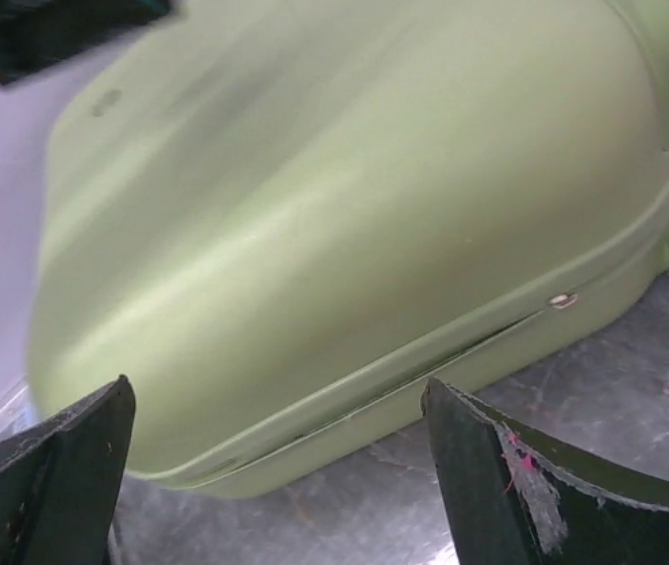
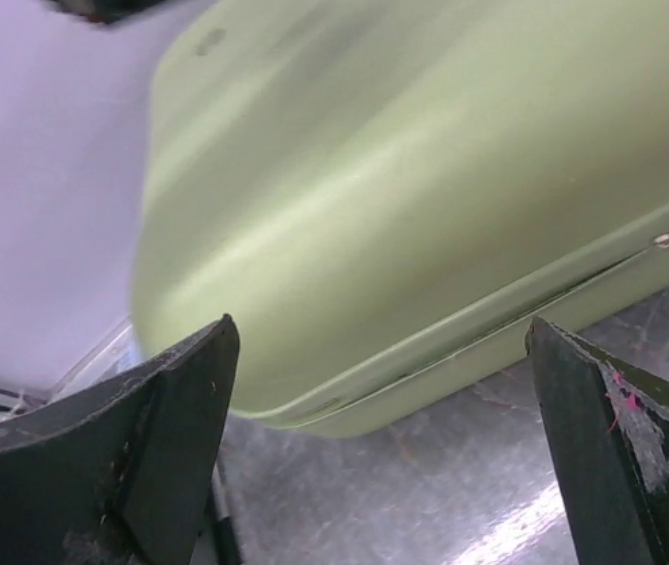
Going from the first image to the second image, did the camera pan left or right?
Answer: left
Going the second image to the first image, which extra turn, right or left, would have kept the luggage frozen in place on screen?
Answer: left
